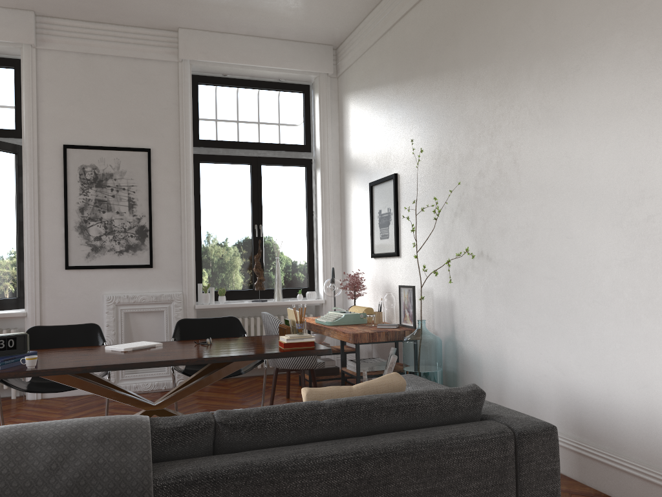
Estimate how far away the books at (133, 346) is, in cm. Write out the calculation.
Edge pixels: (105, 350), (161, 343)
Physical span ≈ 40.1 cm
Apparent span = √((161 - 105)² + (350 - 343)²) = 56 px
Focal length ≈ 570 px
Distance = focal length · physical span / apparent span = 570 · 40.1 / 56 = 408.2 cm
